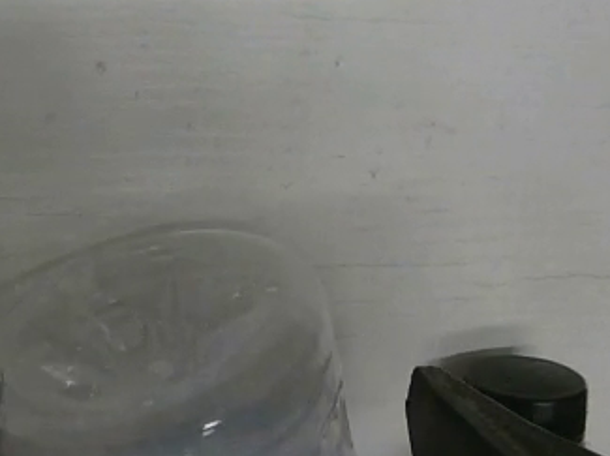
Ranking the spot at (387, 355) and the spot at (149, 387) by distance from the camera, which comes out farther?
The spot at (387, 355)
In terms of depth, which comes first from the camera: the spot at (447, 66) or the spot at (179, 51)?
The spot at (179, 51)
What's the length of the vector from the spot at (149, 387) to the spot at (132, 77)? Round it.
6 cm
